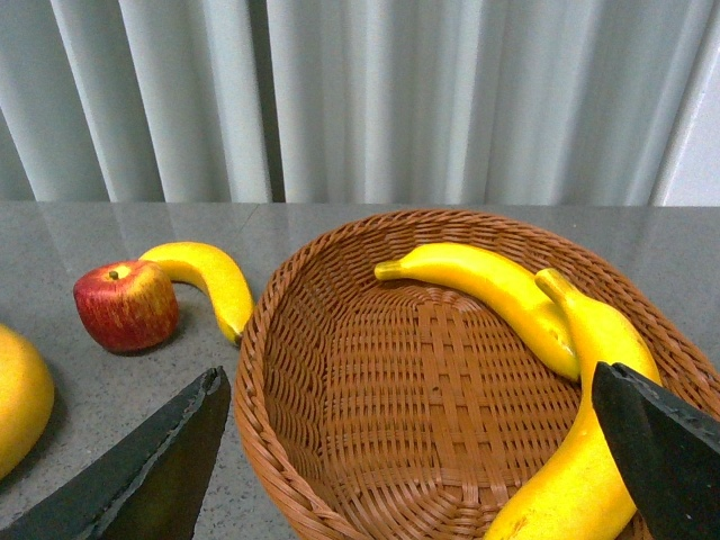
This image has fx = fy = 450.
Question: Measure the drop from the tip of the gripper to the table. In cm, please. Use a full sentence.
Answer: The fingertips are 15.6 cm off the table.

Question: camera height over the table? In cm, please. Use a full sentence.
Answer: The camera is 22.5 cm above the table.

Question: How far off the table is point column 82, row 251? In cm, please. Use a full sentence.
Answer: Relative to the table, the height of point column 82, row 251 is 0.0 cm.

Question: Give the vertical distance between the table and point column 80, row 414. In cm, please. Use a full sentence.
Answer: Point column 80, row 414 is 0.0 cm above the table.

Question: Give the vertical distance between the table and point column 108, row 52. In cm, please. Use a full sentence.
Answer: Relative to the table, the height of point column 108, row 52 is 19.3 cm.

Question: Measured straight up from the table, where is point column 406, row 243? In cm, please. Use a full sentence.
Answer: Relative to the table, the height of point column 406, row 243 is 4.7 cm.

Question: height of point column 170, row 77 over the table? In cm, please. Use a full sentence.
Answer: Relative to the table, the height of point column 170, row 77 is 16.3 cm.

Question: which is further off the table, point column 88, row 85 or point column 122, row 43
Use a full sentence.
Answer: Of point column 88, row 85 and point column 122, row 43, point column 122, row 43 is higher.

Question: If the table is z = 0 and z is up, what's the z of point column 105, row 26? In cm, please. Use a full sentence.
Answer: Measured up from the table, point column 105, row 26 is at 22.0 cm.

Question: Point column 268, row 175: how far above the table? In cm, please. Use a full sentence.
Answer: Relative to the table, the height of point column 268, row 175 is 3.3 cm.

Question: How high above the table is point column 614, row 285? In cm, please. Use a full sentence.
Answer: Relative to the table, the height of point column 614, row 285 is 6.4 cm.

